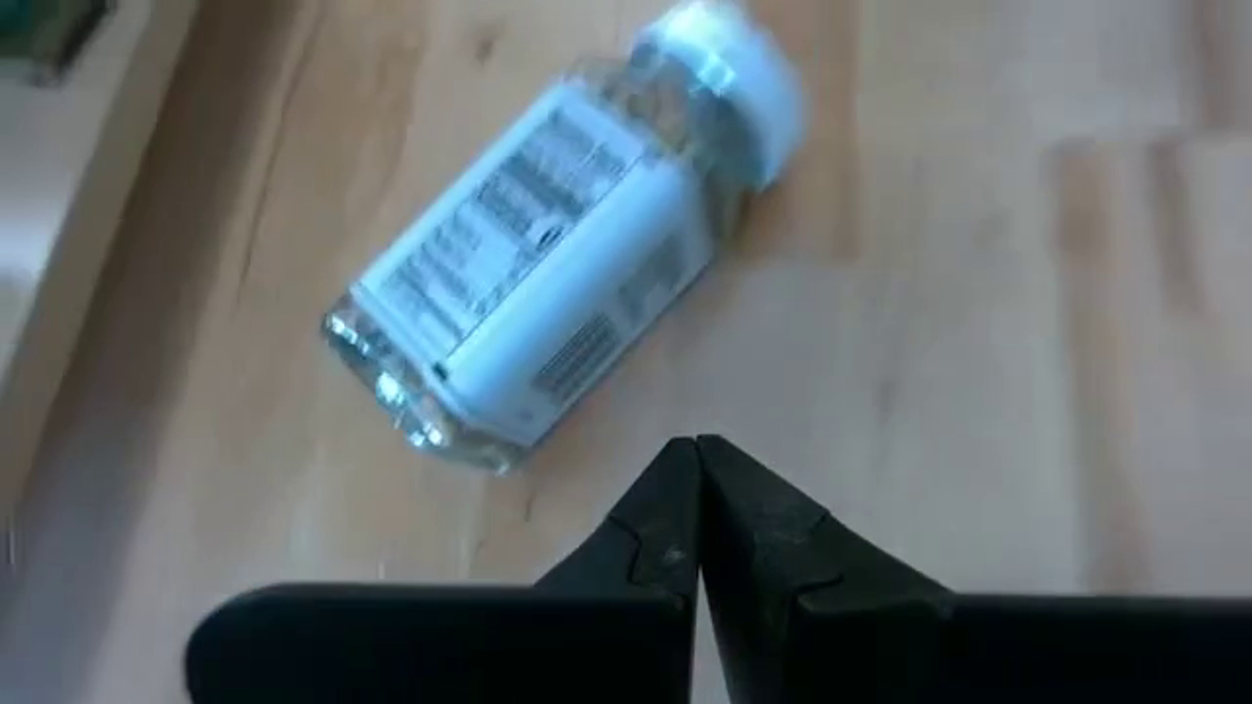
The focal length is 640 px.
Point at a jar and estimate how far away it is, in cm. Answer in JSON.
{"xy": [570, 235], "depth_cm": 12.1}
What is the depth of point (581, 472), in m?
0.155
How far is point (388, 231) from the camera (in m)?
0.187
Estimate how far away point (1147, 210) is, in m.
0.149
